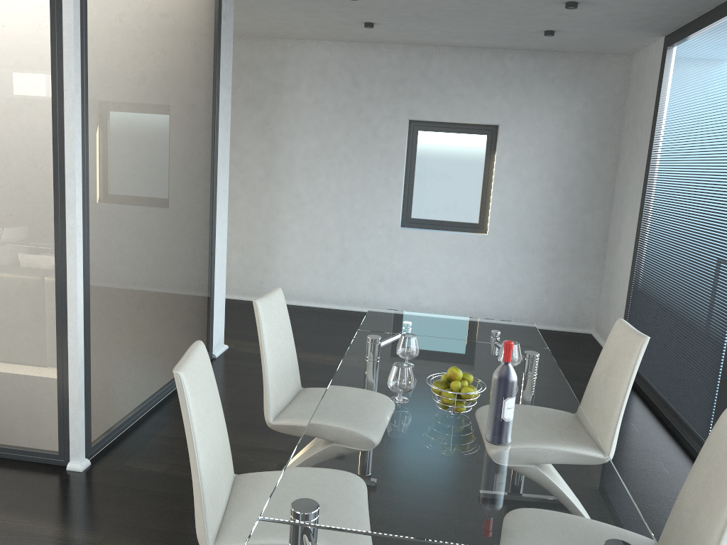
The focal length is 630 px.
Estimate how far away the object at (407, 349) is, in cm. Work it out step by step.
Endpoints: (407, 333), (407, 362)
Real size ≈ 12.4 cm
Apparent size = 362 - 333 = 29 px
Distance from the camera = focal length × real size / apparent size = 630 × 12.4 / 29 = 269.4 cm
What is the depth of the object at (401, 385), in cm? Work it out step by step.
Endpoints: (401, 361), (401, 403)
Real size ≈ 15.0 cm
Apparent size = 403 - 361 = 42 px
Distance from the camera = focal length × real size / apparent size = 630 × 15.0 / 42 = 225.0 cm
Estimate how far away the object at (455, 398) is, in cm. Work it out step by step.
Endpoints: (426, 380), (484, 390)
Real size ≈ 20.6 cm
Apparent size = √((484 - 426)² + (390 - 380)²) = 59 px
Distance from the camera = focal length × real size / apparent size = 630 × 20.6 / 59 = 220.0 cm
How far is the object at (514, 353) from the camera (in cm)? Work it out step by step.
Endpoints: (512, 341), (512, 366)
Real size ≈ 10.4 cm
Apparent size = 366 - 341 = 25 px
Distance from the camera = focal length × real size / apparent size = 630 × 10.4 / 25 = 262.1 cm
